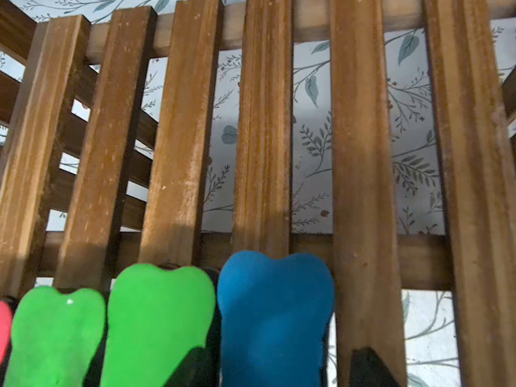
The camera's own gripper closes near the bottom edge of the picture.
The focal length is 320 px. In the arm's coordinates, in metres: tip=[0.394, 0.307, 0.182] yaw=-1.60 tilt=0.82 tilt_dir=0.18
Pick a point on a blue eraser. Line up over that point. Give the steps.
Blue eraser: at (270, 348)
Where the gripper would land: (286, 363)
Offset right in the picture ≈ -0.005 m
Offset up in the picture ≈ 0.004 m
Picture right, in the arm's axes = (cos(yaw), sin(yaw)) = (cos(-1.60), sin(-1.60)) = (-0.029, -1.000)
Picture up, in the arm's axes = (-sin(yaw), cos(yaw)) = (1.000, -0.029)
Move = offset right * picture right + offset up * picture up = -0.005 * (-0.029, -1.000) + 0.004 * (1.000, -0.029) = (0.004, 0.005) m
Target = tip + move = (0.394, 0.307) + (0.004, 0.005) = (0.398, 0.312) m
Length of the move = sqrt(0.004^2 + 0.005^2) = 0.006 m
Already lined up (within 0.02 m)? 0.006 < 0.02, so yes
